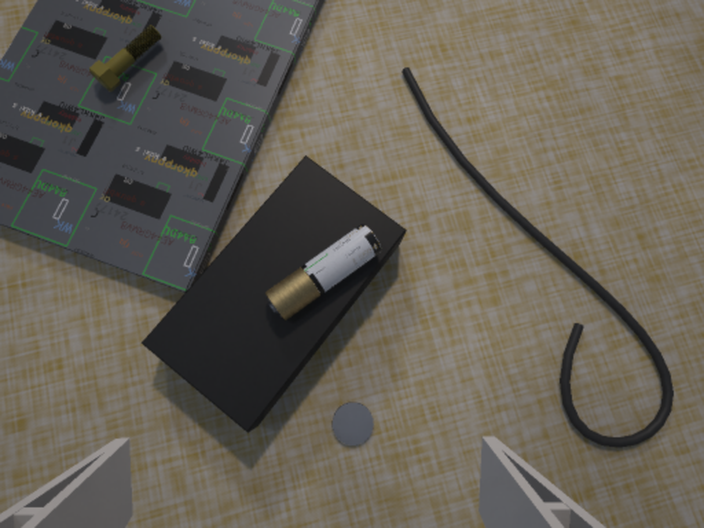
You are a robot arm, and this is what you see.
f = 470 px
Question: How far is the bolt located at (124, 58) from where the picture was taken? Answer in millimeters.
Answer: around 232 mm

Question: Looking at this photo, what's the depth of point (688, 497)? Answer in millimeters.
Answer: around 213 mm

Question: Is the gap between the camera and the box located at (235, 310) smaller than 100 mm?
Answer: no

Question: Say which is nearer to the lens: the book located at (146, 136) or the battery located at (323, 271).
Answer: the battery

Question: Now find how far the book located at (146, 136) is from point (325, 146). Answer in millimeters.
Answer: around 89 mm

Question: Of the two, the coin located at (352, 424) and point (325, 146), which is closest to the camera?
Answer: the coin located at (352, 424)

